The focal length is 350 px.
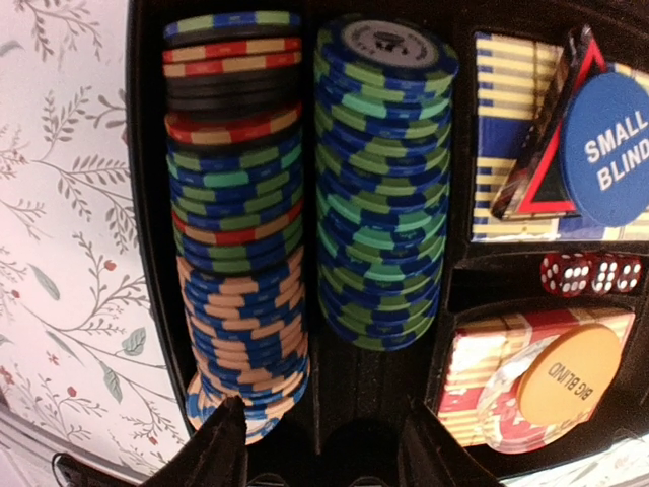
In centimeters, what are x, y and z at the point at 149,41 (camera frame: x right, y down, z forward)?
(-5.2, -6.0, 8.4)

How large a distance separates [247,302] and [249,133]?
0.045 m

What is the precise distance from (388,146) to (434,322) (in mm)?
64

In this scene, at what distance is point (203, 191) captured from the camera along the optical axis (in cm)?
8.4

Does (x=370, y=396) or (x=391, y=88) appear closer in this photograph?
(x=391, y=88)

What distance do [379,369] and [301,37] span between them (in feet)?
0.421

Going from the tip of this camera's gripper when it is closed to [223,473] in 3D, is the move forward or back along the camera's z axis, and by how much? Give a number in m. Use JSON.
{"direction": "back", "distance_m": 0.023}

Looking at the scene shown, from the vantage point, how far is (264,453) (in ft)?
0.442

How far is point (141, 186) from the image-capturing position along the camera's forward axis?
3.65 inches

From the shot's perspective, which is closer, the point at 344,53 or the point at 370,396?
the point at 344,53

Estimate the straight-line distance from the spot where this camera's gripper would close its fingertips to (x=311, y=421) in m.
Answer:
0.047

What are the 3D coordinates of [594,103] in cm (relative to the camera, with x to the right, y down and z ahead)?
(8.0, -3.9, 7.4)

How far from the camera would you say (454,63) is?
80mm

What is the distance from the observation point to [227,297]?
0.301ft

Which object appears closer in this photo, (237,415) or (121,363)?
(237,415)

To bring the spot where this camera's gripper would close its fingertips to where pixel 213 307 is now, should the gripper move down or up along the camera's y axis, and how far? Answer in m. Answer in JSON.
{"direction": "up", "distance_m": 0.032}

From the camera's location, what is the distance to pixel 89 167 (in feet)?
0.407

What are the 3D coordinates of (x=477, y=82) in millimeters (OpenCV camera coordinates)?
(46, -46, 87)

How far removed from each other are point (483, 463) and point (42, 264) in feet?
0.778

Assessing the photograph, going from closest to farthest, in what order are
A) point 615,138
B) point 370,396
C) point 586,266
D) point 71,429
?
point 615,138 < point 586,266 < point 370,396 < point 71,429

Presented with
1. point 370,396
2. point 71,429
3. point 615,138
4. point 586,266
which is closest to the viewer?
point 615,138

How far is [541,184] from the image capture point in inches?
3.32

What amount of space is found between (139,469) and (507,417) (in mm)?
235

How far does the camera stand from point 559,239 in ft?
0.329

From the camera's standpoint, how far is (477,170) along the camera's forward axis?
0.095m

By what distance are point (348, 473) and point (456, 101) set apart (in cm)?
15.1

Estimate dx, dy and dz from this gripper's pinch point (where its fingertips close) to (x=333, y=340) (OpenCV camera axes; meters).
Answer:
(0.004, -0.012, 0.037)
